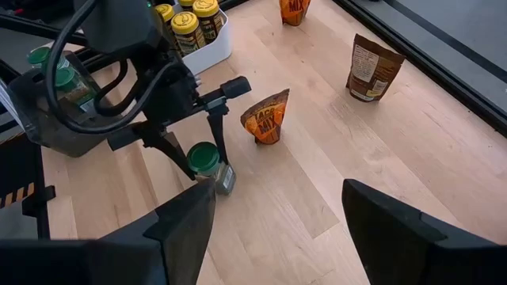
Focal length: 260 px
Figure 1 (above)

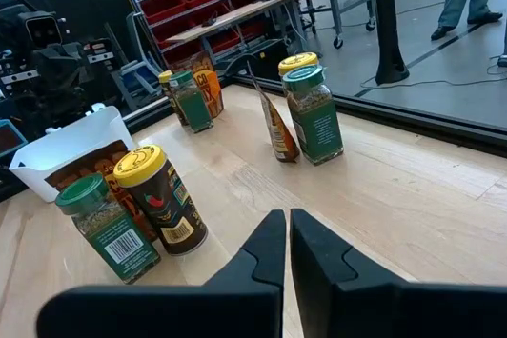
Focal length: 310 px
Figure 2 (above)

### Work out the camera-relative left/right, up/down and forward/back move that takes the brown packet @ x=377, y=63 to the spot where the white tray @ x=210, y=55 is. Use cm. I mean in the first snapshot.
27.8 left, 6.0 up, 14.1 forward

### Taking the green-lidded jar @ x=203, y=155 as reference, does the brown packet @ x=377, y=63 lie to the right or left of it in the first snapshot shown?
right

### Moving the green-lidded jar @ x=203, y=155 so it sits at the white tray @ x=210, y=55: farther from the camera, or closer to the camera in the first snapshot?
farther

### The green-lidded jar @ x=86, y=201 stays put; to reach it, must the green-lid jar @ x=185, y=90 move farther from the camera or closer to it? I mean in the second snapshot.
closer

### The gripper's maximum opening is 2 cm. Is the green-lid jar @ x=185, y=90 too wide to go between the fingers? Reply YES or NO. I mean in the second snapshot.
YES

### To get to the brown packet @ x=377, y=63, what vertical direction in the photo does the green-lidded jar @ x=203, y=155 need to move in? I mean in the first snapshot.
up

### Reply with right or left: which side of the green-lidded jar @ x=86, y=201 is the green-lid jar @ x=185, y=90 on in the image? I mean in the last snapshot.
right

